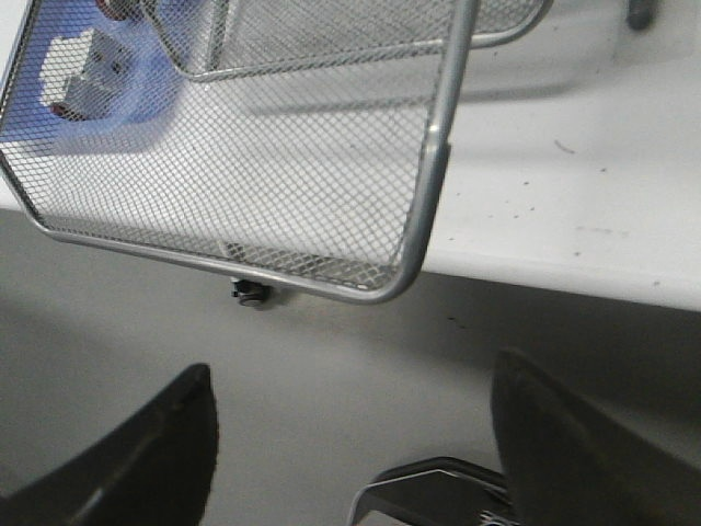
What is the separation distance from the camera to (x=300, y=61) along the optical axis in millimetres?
291

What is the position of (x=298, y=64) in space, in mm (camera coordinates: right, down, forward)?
(-26, -100, 292)

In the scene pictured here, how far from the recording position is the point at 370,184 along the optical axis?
0.974 feet

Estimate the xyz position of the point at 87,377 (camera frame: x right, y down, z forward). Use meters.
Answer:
(-0.763, 0.373, 1.596)

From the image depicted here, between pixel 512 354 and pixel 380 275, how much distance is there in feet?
0.212

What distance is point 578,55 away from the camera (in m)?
0.248

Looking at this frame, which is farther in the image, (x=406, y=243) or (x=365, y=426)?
(x=365, y=426)

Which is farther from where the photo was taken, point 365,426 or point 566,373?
point 365,426

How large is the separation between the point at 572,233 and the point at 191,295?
132.4 centimetres

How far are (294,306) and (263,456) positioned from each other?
33.6 centimetres

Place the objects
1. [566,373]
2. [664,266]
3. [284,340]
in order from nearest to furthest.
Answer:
[664,266] < [566,373] < [284,340]

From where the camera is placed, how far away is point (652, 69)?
22.9 cm

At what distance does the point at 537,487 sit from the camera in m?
0.091

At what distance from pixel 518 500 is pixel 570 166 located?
0.174m

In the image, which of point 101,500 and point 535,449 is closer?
point 101,500

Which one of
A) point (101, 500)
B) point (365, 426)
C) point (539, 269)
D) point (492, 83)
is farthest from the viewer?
point (365, 426)

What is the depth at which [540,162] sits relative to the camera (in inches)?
9.69

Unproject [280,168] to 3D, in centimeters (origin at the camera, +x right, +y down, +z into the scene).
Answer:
(-4.2, -5.2, 33.8)

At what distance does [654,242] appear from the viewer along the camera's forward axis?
0.214 m

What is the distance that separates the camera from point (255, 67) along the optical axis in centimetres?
31.3

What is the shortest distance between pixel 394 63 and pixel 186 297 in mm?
1254

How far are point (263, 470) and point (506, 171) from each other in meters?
1.106

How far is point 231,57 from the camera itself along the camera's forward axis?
382 mm
